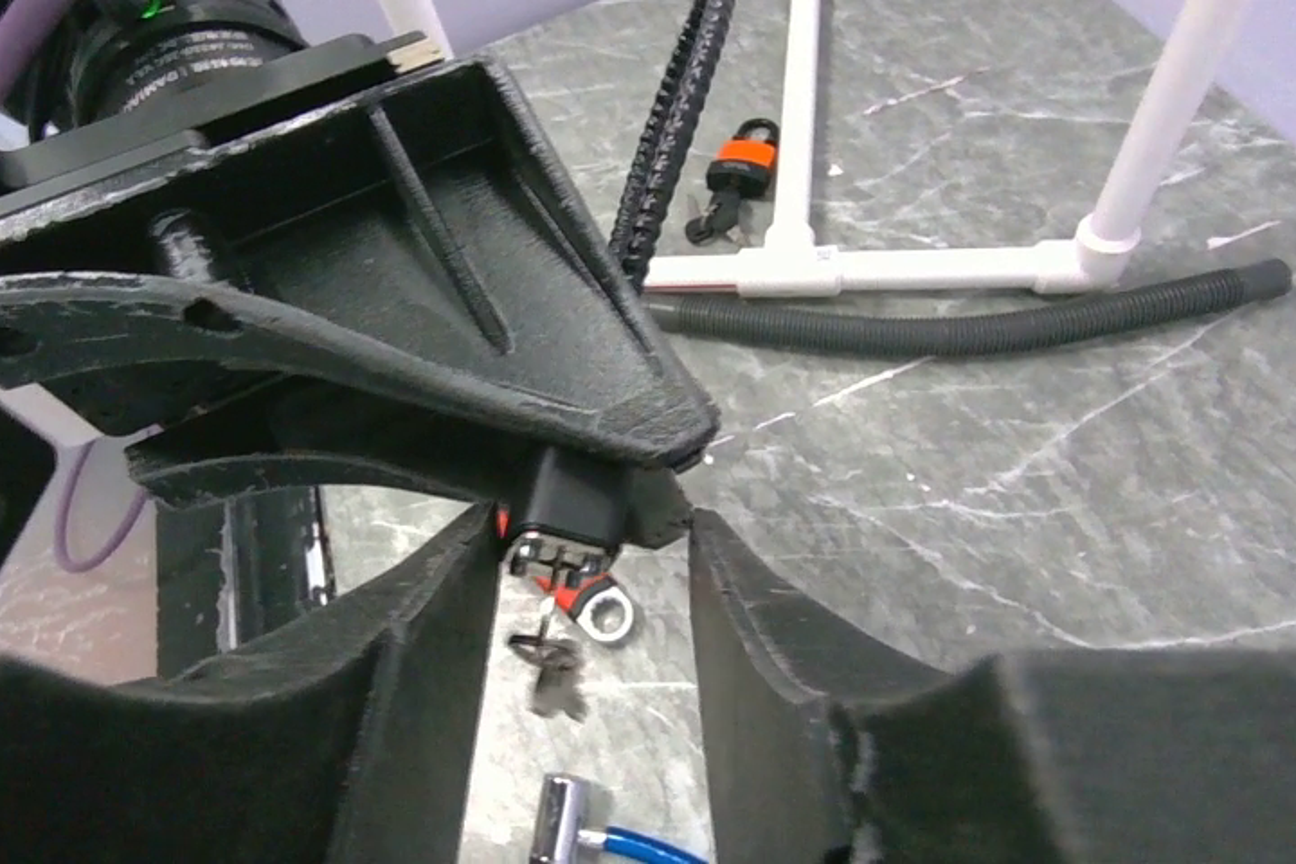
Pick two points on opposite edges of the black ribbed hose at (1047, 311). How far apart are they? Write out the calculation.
Actual size ≈ 35.2 cm
Edge pixels: (686, 333), (1265, 299)
Apparent size = √((1265 − 686)² + (333 − 299)²) = 580 px
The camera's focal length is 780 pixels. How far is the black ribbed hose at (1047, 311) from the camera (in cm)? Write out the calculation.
Distance = focal length × actual size ÷ apparent size = 780 × 35.2 ÷ 580 = 47.3 cm
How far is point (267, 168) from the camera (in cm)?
13.2
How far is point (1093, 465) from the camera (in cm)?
44.7
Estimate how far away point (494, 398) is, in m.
0.12
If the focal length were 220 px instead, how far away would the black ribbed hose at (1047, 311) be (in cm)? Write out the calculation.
Distance = focal length × actual size ÷ apparent size = 220 × 35.2 ÷ 580 = 13.4 cm
